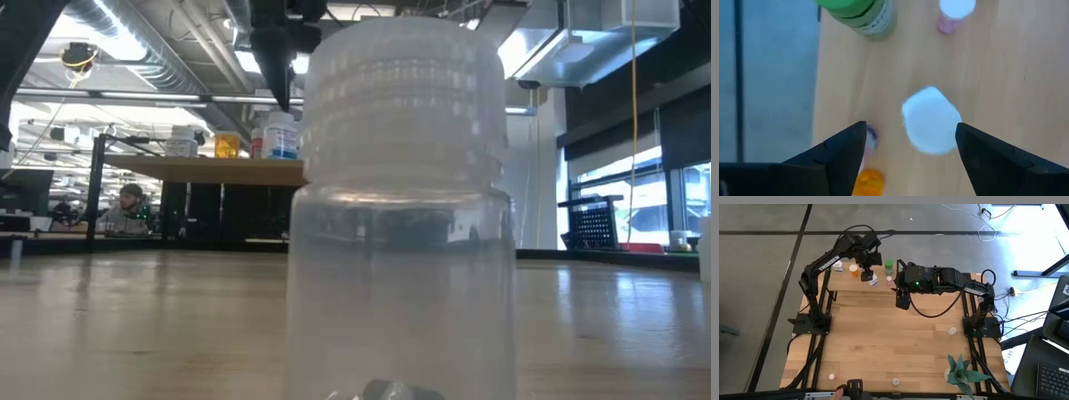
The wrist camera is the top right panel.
The front-to-back separation from the pink bottle at (954,12) back to the point at (778,80) is 1135 mm.
From the viewpoint of this photo, the point at (808,107) is 1257 mm away.
The Euclidean distance from the point at (778,80) to the pink bottle at (954,12) measures 1430 mm.
Of the point at (1016,21) and the point at (826,63), nearest the camera position is the point at (826,63).
Seen from the camera, of the point at (850,90) and the point at (886,28) the further one is the point at (850,90).
Seen from the camera, the point at (902,16) lies at a depth of 206 mm.
